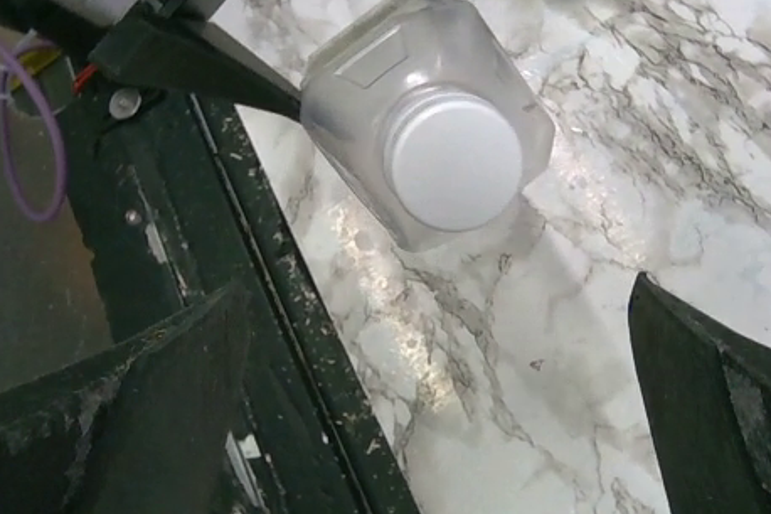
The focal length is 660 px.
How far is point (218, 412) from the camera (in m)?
0.13
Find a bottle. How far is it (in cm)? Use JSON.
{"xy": [418, 107], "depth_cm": 18.6}
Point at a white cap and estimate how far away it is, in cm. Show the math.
Location: (455, 164)
Opposite edges: (417, 105), (492, 217)
Apparent span = sqrt((492 - 417)^2 + (217 - 105)^2) = 135 px
Actual span ≈ 3.9 cm
Distance from the camera = focal length * actual span / apparent span = 660 * 3.9 / 135 = 19.1 cm
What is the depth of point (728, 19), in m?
0.45
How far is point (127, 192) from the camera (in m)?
0.53
